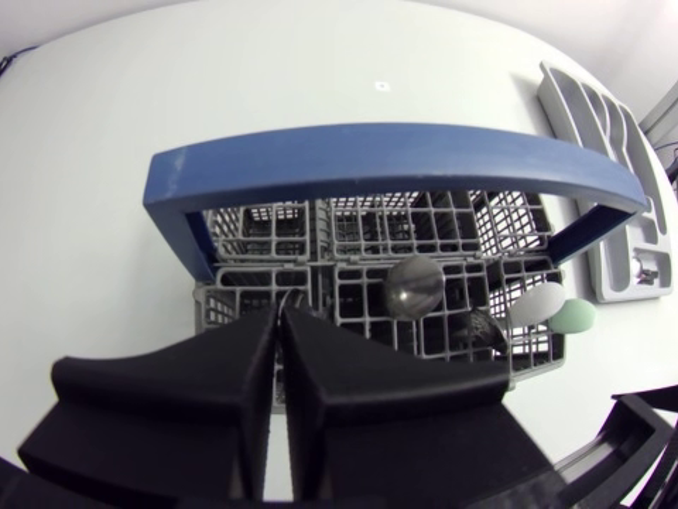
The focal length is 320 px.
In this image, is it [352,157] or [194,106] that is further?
[194,106]

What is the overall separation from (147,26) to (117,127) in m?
0.249

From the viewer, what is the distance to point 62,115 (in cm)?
30.0

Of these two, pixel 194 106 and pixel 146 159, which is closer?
pixel 146 159

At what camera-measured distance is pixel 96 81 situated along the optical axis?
32.4cm

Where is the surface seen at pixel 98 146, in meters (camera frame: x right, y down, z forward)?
(-0.289, -0.130, 0.292)

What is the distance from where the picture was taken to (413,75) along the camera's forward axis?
1.239ft

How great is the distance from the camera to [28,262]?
23.9cm

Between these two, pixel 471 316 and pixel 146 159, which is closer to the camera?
pixel 471 316

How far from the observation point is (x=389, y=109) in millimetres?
351

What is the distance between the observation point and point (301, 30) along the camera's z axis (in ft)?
1.265

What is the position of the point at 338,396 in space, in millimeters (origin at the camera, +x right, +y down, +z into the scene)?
(1, 19, 40)

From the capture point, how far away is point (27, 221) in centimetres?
25.1

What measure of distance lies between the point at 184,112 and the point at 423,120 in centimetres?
28.6

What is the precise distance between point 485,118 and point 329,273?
351 mm

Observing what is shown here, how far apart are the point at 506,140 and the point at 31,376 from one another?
16.64 inches

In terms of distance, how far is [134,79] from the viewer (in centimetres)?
32.9

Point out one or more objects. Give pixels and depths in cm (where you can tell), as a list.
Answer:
- blue handle (391, 149): 7.0 cm
- basket (252, 225)
- metal spoon (417, 283)
- white spoon (537, 303): 14.9 cm
